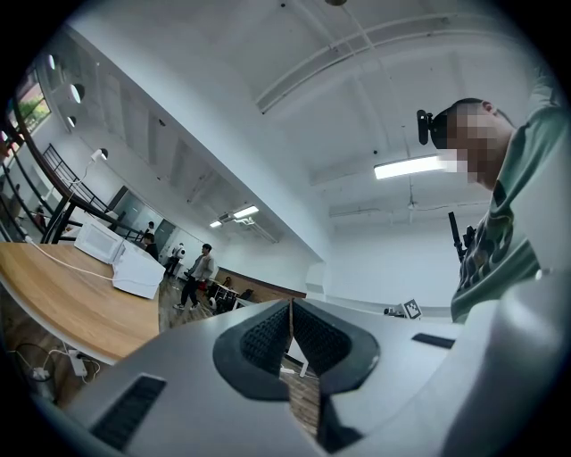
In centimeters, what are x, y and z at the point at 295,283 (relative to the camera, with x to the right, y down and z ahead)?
(19.2, 128.1, 326.0)

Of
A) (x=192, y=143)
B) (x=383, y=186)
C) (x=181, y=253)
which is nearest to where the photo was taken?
(x=192, y=143)

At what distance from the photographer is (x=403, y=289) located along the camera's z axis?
1.745m

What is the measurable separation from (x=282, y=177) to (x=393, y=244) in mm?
2415

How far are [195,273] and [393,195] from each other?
459.4cm

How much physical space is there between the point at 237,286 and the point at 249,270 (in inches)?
29.63

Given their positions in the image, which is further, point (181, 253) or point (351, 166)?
point (181, 253)

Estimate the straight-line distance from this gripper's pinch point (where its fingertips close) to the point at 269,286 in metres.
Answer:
3.937

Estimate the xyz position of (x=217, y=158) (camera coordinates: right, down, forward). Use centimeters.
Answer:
(-76.5, -80.1, 125.7)

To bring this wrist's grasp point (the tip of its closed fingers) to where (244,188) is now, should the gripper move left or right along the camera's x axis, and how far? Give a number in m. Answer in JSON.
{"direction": "left", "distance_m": 0.551}

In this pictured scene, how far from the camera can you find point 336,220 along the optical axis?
311.0 cm

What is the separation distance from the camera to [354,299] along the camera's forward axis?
2.169 metres

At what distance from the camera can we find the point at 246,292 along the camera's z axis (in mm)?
3868

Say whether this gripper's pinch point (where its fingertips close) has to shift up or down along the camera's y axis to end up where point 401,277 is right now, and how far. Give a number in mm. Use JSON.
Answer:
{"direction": "down", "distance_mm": 720}

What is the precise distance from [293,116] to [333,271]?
2.979 meters

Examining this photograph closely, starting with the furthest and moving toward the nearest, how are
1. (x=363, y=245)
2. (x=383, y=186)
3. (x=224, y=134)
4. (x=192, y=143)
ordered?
(x=363, y=245) → (x=383, y=186) → (x=224, y=134) → (x=192, y=143)

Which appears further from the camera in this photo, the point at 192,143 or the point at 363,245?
the point at 363,245

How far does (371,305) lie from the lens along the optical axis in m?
1.980

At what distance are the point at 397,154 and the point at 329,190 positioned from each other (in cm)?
144.1

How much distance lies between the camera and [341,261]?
2740 mm

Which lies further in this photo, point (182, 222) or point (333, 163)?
point (182, 222)

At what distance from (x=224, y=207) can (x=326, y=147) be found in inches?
174.14

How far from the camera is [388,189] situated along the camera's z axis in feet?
7.168

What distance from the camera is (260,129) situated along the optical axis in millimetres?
1766

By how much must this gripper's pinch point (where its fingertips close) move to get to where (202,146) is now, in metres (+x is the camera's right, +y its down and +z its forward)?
(-0.922, -0.965, 1.043)

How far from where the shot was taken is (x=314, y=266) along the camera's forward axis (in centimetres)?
286.8

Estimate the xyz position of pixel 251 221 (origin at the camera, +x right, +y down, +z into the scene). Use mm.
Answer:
(-1068, -306, 3821)
